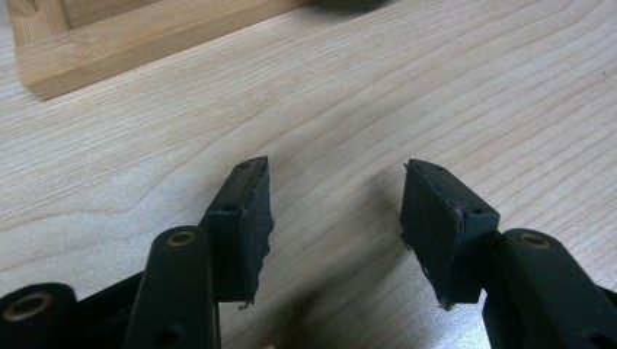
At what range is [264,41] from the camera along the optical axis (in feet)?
0.460

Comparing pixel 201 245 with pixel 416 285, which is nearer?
pixel 201 245

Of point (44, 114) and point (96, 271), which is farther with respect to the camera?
point (44, 114)

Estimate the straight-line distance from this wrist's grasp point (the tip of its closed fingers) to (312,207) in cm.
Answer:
1.0

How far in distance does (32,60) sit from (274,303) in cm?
13.0

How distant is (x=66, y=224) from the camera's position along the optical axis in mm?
107

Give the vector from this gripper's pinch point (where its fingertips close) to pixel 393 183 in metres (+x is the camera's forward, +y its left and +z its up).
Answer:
(0.001, -0.021, 0.004)

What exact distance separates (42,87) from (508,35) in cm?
19.8

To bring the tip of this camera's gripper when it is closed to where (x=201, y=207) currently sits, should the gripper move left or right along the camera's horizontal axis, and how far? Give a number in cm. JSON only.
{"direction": "left", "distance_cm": 4.7}

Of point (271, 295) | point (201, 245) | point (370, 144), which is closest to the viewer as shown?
point (201, 245)

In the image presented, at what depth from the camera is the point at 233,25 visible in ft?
0.457

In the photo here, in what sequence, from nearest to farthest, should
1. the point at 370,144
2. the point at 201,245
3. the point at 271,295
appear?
1. the point at 201,245
2. the point at 271,295
3. the point at 370,144

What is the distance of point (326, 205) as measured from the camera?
0.111 meters

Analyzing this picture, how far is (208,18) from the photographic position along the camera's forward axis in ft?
0.434

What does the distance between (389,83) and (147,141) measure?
0.099m

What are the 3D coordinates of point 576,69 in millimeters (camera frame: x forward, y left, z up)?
(137, -117, 46)

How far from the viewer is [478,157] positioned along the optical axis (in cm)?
11.9

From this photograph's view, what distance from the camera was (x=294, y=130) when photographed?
0.403ft

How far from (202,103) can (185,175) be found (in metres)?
0.031

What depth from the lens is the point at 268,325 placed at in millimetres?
96

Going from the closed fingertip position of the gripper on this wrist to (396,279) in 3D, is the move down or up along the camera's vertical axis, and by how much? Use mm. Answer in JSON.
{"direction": "down", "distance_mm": 26}

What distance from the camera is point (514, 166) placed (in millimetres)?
118

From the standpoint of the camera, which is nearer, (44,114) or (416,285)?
(416,285)

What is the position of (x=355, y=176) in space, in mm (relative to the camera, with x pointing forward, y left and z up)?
(115, -17, -1)

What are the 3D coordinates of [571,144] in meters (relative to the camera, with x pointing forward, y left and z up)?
(0.122, -0.102, 0.012)

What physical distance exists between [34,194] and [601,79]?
0.753ft

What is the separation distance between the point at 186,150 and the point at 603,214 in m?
0.152
